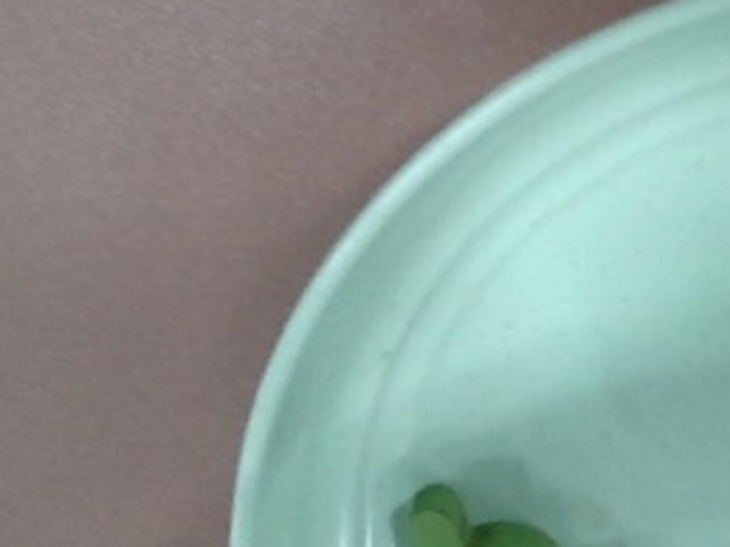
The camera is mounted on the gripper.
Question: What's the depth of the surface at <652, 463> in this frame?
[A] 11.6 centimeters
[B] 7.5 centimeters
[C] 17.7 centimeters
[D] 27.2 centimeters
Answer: [C] 17.7 centimeters

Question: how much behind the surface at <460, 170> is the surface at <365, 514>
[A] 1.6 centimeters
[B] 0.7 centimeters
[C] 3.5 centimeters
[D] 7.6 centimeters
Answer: [C] 3.5 centimeters

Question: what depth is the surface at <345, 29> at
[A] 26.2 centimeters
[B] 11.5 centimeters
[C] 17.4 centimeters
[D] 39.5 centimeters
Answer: [C] 17.4 centimeters

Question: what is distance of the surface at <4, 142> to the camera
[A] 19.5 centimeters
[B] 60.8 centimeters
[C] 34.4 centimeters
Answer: [A] 19.5 centimeters

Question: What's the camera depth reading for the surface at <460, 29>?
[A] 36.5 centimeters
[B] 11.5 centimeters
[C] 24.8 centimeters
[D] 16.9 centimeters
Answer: [D] 16.9 centimeters

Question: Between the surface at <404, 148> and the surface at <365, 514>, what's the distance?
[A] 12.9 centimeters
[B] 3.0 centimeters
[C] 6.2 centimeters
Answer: [C] 6.2 centimeters

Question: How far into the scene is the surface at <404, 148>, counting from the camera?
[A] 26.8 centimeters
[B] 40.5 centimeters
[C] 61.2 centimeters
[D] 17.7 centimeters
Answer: [D] 17.7 centimeters

